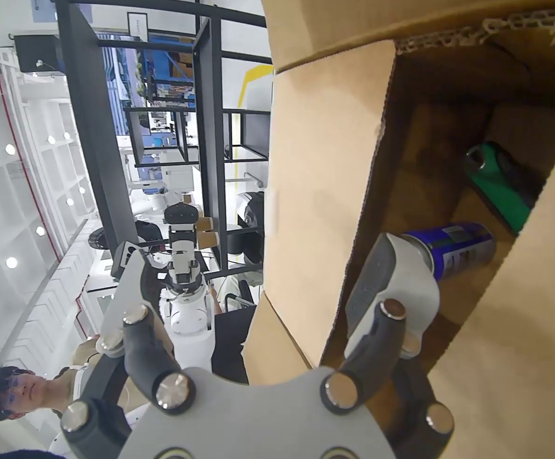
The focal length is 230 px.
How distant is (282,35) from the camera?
0.147 m

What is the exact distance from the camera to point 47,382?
2.292 ft

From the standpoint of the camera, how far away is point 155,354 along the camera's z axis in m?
0.065

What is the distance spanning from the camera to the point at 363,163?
0.370 feet

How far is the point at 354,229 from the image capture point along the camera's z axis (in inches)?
4.98

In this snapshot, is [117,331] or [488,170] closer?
[117,331]

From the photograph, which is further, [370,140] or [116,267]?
[116,267]

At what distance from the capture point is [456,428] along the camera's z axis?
8.7cm

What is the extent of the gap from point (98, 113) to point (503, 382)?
0.848 metres

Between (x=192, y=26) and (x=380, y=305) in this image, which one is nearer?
(x=380, y=305)

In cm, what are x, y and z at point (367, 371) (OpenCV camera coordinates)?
(2.5, 4.0, 6.2)

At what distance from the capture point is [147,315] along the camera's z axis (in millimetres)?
76

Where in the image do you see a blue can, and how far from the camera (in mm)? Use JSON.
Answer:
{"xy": [459, 249], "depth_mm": 154}

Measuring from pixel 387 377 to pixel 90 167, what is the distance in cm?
73.3

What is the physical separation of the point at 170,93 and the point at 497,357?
125.89 inches

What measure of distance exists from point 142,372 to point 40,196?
5.611 meters

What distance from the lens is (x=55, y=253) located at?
4.067m

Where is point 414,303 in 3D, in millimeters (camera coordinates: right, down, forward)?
(47, 26, 77)
